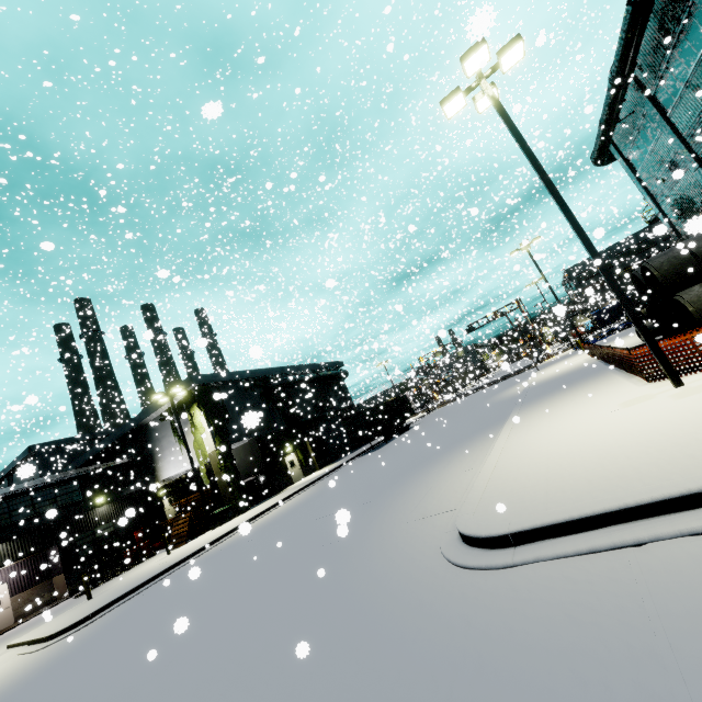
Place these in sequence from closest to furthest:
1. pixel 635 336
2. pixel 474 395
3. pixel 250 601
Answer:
pixel 250 601
pixel 635 336
pixel 474 395

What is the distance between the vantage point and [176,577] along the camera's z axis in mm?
14289

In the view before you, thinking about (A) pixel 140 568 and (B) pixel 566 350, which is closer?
(A) pixel 140 568

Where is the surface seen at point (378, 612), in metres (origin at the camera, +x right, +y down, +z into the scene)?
(0.40, 3.71, 4.98)

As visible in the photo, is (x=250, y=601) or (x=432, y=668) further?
(x=250, y=601)

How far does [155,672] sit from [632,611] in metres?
7.65

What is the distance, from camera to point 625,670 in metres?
2.65

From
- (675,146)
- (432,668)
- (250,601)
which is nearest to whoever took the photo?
(432,668)

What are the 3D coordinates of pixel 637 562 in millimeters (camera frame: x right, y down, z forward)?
(3017, 2221, 3691)

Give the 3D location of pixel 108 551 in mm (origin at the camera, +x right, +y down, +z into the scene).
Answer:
(-17845, 14703, 25781)

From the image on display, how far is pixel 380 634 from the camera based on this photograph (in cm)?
446

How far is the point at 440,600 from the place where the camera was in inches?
181

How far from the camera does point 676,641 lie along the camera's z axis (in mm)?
2695

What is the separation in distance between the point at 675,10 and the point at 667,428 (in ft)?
69.2

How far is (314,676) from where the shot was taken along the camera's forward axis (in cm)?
423

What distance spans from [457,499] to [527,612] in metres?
4.65

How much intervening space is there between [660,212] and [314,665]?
35.4 meters

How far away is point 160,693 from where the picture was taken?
5.47 meters

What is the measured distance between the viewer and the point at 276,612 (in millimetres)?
6535

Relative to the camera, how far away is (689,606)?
2938mm

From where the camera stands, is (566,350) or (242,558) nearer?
(242,558)

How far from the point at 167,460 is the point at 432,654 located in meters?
30.9

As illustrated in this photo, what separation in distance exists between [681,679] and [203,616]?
8.95 meters
